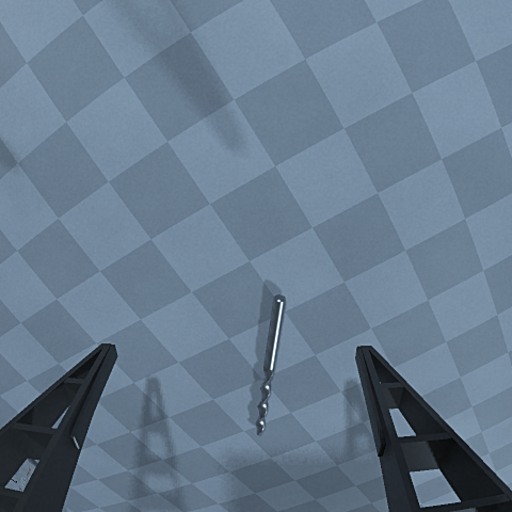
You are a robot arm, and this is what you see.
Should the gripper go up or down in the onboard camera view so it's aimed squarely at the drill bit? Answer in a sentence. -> Go down to aim at the drill bit.
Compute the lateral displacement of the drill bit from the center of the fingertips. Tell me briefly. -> Close to 0.009 m right.
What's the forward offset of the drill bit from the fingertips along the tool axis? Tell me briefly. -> 0.027 m forward.
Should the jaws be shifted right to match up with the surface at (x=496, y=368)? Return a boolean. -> true
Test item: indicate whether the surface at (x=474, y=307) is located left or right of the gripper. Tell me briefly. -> Right, as far as I can tell.
